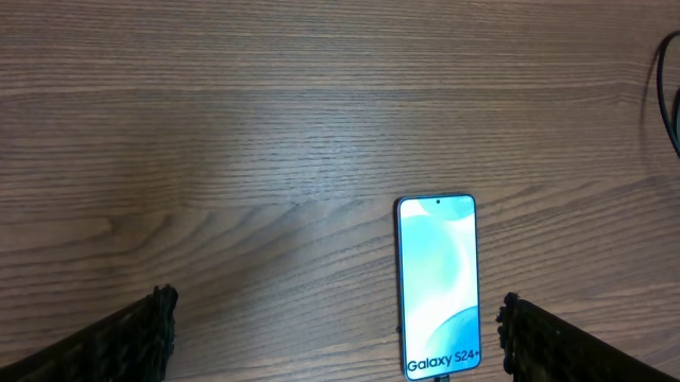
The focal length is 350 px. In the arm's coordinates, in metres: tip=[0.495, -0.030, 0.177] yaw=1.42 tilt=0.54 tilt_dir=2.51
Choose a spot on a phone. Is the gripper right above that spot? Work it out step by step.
Phone: at (436, 219)
Spot straight below the gripper: (277, 238)
Offset right in the image ≈ 0.133 m
Offset up in the image ≈ 0.014 m
Image right, in the arm's axes = (cos(yaw), sin(yaw)) = (cos(1.42), sin(1.42)) = (0.150, 0.989)
Image up, in the arm's axes = (-sin(yaw), cos(yaw)) = (-0.989, 0.150)
Move = offset right * image right + offset up * image up = 0.133 * (0.150, 0.989) + 0.014 * (-0.989, 0.150) = (0.006, 0.134) m
Target = tip + move = (0.495, -0.030) + (0.006, 0.134) = (0.501, 0.104) m
Length of the move = sqrt(0.006^2 + 0.134^2) = 0.134 m
Lined up (within 0.02 m)? 0.134 >= 0.02, so no
